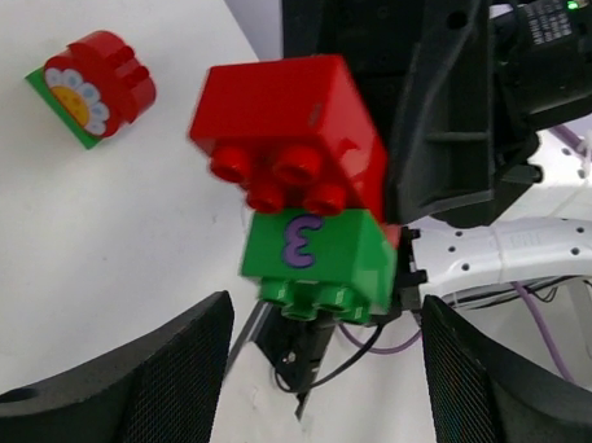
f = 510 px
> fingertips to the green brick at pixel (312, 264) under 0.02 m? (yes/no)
no
